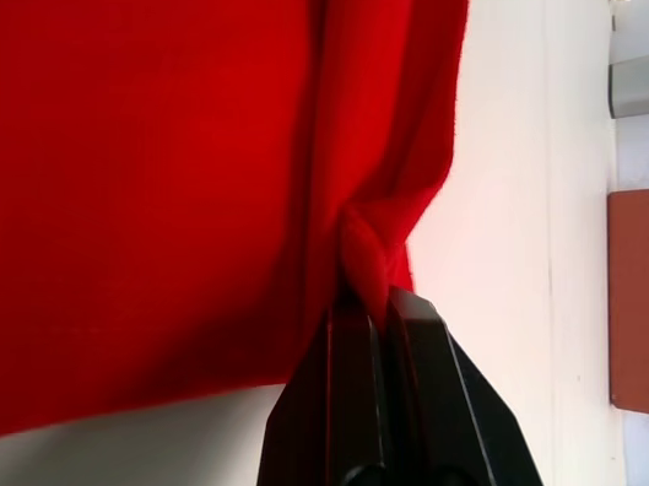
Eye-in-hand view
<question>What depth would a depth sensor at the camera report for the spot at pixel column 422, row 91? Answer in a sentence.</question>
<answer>The distance between the lens and the spot at pixel column 422, row 91 is 11.8 cm.</answer>
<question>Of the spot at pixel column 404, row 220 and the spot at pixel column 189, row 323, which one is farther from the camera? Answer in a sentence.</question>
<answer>Of the spot at pixel column 189, row 323 and the spot at pixel column 404, row 220, the more distant from the viewpoint is the spot at pixel column 404, row 220.</answer>
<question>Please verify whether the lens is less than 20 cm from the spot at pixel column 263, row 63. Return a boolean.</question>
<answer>True</answer>
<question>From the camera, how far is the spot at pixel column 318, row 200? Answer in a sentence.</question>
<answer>The image puts the spot at pixel column 318, row 200 at a depth of 10.2 cm.</answer>
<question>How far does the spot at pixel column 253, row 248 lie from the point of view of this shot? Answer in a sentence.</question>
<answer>From the lens, the spot at pixel column 253, row 248 is about 9.3 cm away.</answer>
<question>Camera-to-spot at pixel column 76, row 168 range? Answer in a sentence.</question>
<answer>From the viewpoint of this photo, the spot at pixel column 76, row 168 is 7.4 cm away.</answer>
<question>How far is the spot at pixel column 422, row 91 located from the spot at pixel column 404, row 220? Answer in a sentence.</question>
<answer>A string stretched from the spot at pixel column 422, row 91 to the spot at pixel column 404, row 220 would measure 3.6 cm.</answer>
